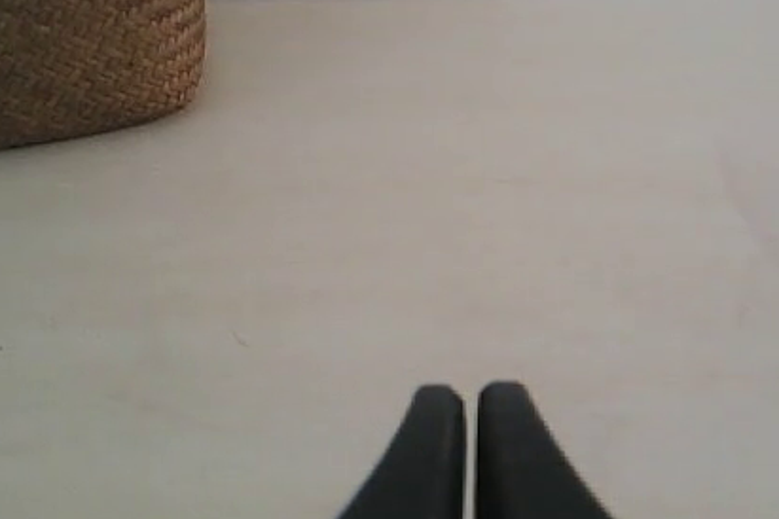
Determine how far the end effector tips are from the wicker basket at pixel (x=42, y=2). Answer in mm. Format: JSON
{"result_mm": 427}
